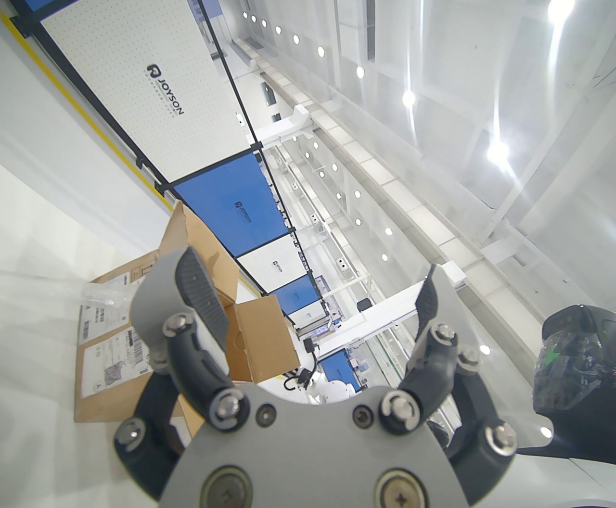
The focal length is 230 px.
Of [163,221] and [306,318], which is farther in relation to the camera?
[306,318]

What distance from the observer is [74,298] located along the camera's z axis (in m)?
0.378

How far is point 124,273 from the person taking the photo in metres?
0.402

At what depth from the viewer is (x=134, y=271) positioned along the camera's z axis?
0.401m

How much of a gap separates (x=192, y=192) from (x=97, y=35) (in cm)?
142.4

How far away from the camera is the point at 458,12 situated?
115.42 inches

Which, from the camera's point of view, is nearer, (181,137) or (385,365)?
(181,137)

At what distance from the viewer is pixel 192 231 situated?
0.508 meters

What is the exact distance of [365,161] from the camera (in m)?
6.202

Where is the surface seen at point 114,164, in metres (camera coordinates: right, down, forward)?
(-1.616, -0.724, 1.772)

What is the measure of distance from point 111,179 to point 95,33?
981 mm

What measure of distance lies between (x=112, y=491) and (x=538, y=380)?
723 millimetres

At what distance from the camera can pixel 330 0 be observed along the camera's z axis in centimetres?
467.8

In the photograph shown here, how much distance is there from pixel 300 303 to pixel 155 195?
4.052 meters

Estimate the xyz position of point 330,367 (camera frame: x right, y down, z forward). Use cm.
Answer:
(46.7, 323.9, 648.3)

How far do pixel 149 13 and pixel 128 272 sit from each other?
2.128 metres

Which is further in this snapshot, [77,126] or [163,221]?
[163,221]

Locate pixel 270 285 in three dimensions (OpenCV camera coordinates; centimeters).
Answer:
(-87.5, 64.8, 463.9)

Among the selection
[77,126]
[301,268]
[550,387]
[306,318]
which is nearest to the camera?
[550,387]

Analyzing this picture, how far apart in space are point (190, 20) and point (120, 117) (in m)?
0.948

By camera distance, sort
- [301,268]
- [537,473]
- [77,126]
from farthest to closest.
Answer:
1. [301,268]
2. [77,126]
3. [537,473]

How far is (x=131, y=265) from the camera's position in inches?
16.09

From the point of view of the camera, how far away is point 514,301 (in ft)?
14.268
